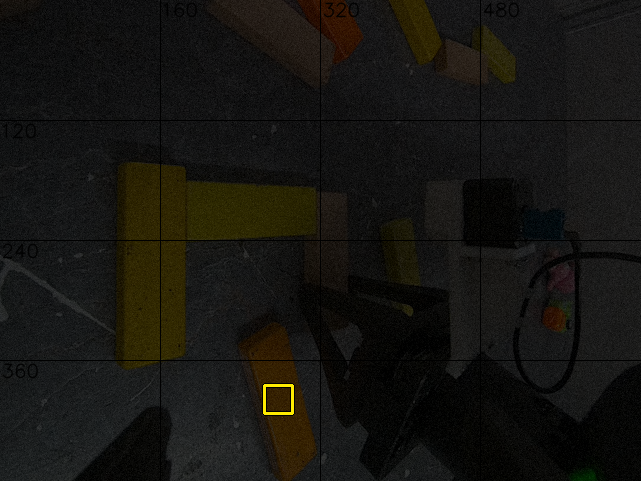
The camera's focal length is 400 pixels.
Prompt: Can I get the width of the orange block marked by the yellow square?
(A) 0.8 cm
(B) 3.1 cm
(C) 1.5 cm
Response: B

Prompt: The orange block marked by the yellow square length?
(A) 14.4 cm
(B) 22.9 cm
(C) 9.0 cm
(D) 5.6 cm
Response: C

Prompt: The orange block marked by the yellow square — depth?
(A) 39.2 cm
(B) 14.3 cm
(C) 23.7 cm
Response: C

